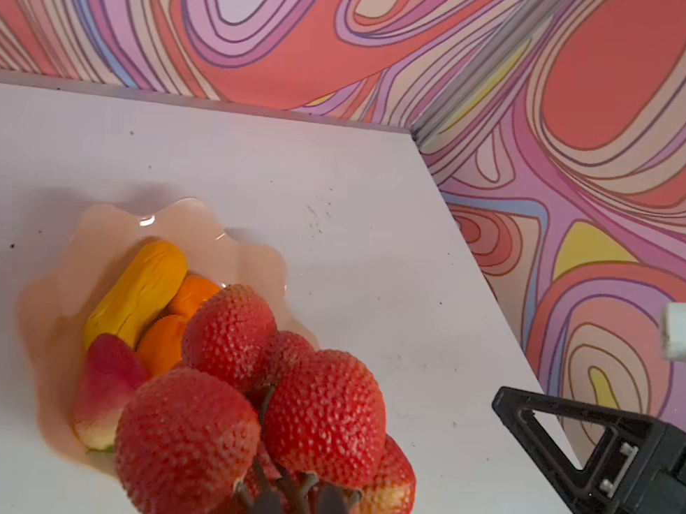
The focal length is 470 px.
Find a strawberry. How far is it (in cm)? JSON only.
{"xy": [324, 435], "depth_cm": 9.8}
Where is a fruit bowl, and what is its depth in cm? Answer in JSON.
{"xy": [54, 304], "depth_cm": 37.6}
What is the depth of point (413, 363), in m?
0.594
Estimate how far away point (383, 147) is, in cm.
80.4
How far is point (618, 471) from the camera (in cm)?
25.1
